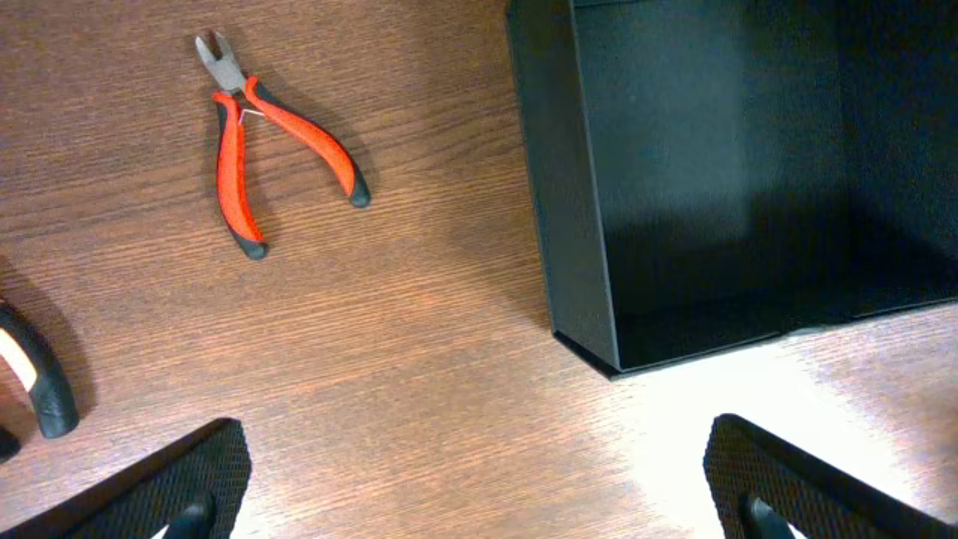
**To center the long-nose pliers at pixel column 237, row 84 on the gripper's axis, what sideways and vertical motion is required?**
Left by 4.6 inches, up by 2.0 inches.

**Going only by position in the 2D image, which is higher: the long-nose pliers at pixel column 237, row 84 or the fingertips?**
The long-nose pliers at pixel column 237, row 84.

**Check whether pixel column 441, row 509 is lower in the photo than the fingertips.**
Yes.

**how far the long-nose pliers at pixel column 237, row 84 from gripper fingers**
8.7 inches.

